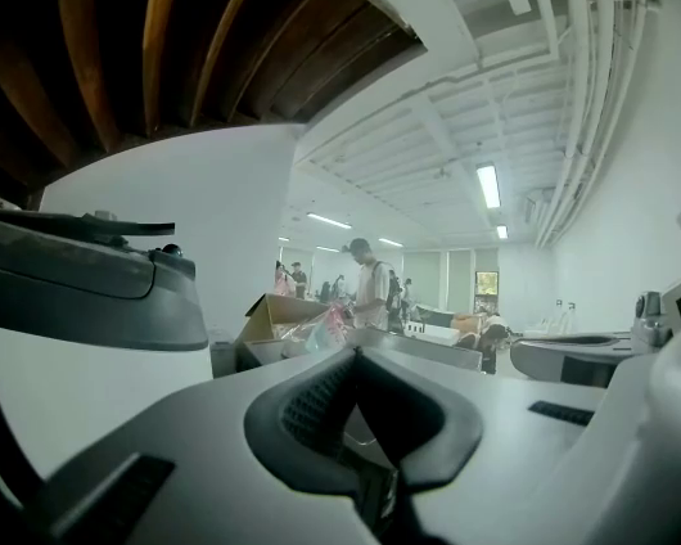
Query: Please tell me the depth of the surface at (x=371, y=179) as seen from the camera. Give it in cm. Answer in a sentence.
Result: From the lens, the surface at (x=371, y=179) is about 281.2 cm away.
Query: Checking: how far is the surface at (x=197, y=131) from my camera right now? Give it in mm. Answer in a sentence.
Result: The estimated depth of the surface at (x=197, y=131) from the camera is 1008 mm.
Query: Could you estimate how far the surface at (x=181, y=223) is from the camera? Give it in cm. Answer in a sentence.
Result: Measured from the camera, the surface at (x=181, y=223) is 112.6 cm away.
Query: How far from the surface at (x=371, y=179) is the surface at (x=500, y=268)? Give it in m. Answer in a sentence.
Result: The direct distance between the surface at (x=500, y=268) and the surface at (x=371, y=179) works out to 4.104 m.
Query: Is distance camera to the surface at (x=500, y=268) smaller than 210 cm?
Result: no
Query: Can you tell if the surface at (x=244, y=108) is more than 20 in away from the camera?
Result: yes
